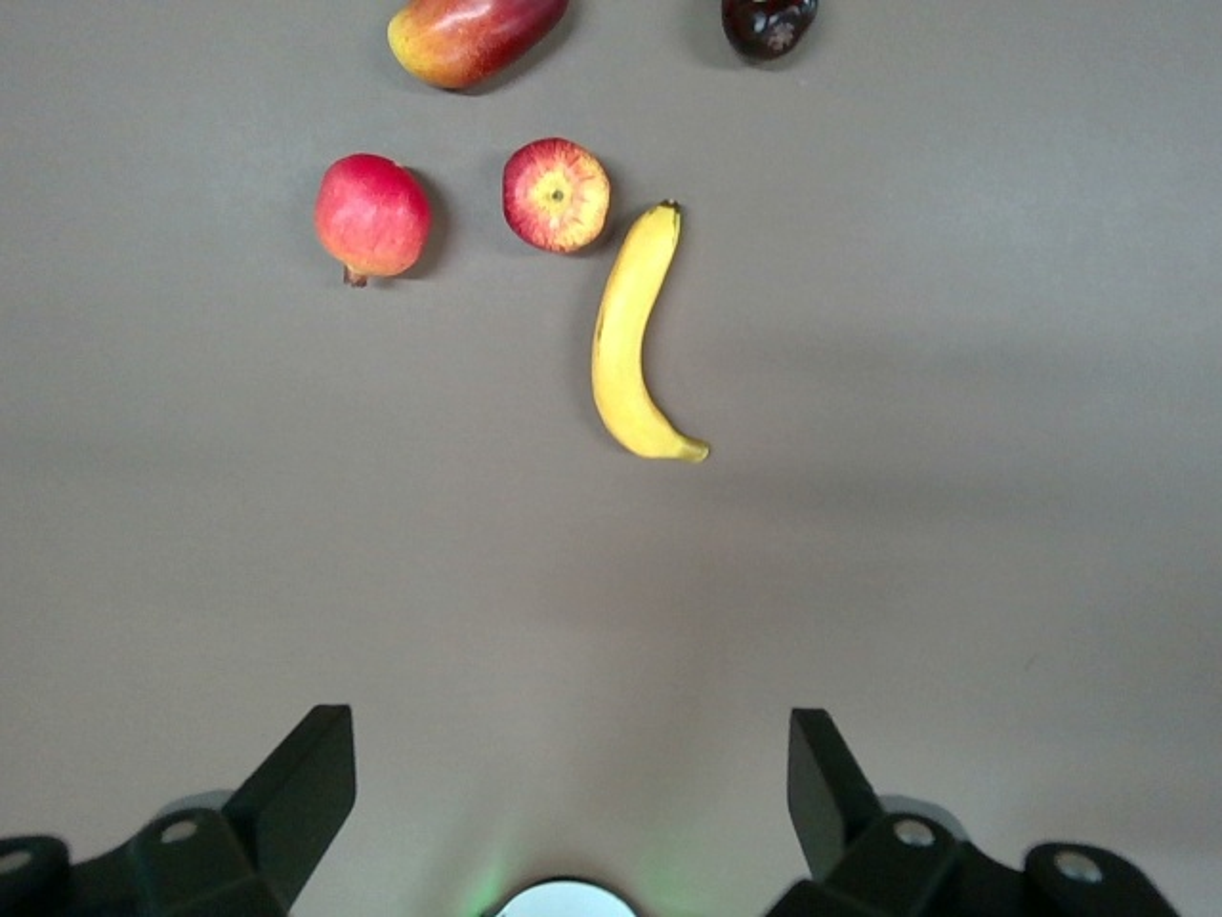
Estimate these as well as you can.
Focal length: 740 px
how far is the apple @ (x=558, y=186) from the camera along each axis (x right, y up, z backward)? give three numbers in inches.

(-1.5, 7.1, -18.7)

With the camera at the origin and axes x right, y up, z backward, what are the coordinates of the banana in inches?

(0.4, 1.5, -21.3)

